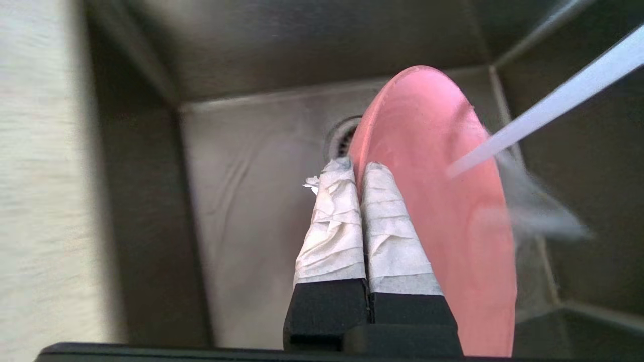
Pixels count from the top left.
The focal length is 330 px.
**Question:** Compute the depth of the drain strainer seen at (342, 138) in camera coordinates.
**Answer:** 41.2 cm

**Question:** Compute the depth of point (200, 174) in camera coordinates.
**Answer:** 36.0 cm

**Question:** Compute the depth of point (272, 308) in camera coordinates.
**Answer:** 35.2 cm

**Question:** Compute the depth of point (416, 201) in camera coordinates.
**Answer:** 18.4 cm

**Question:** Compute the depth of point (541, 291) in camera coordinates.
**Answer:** 41.8 cm

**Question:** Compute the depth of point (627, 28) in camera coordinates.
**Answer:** 31.5 cm

